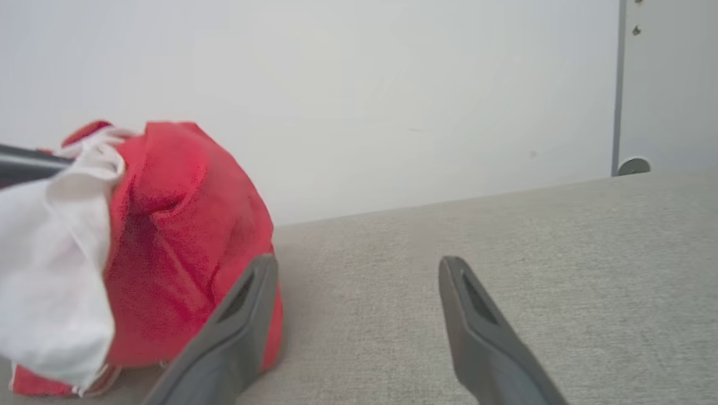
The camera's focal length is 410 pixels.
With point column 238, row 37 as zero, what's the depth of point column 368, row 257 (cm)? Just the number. -20.3
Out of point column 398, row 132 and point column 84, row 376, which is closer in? point column 84, row 376
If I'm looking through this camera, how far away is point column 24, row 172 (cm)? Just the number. 17.1
